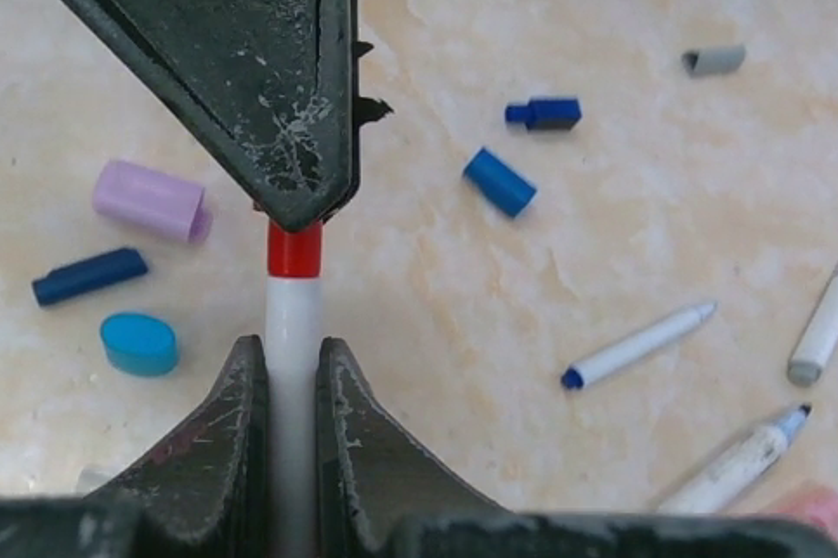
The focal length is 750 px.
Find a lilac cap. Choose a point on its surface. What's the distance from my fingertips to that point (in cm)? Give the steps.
Where the fingertips would meet: pixel (299, 358), depth ~ 14.9 cm
Lilac cap: pixel (148, 198), depth ~ 28.5 cm
Forward = object depth - fingertip depth = 28.5 - 14.9 = 13.6 cm
Right of the fingertips ~ -6.1 cm
Down from the fingertips ~ -4.2 cm
Straight-line distance = sqrt(forward**2 + right**2 + down**2) = sqrt(13.6**2 + (-6.1)**2 + (-4.2)**2) = 15.5 cm
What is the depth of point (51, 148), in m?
0.30
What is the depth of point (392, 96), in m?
0.34
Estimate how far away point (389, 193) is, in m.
0.33
